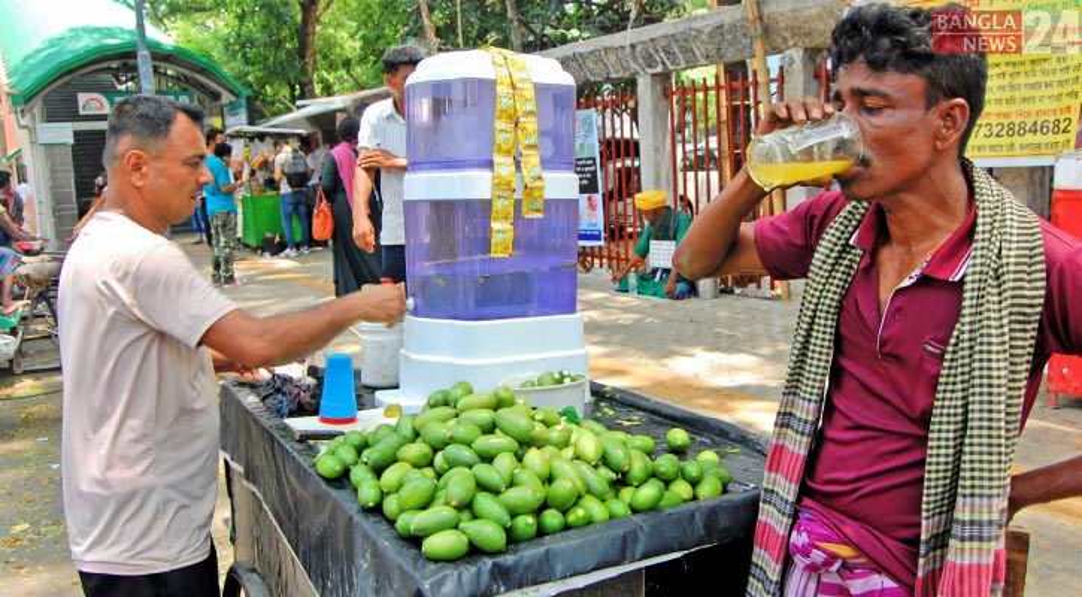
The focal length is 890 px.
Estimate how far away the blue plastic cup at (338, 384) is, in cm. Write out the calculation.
Edges: (338, 353), (338, 424)
Actual size ~ 22.9 cm
Apparent size = 424 - 353 = 71 px
Distance from the camera = focal length * actual size / apparent size = 890 * 22.9 / 71 = 287.1 cm
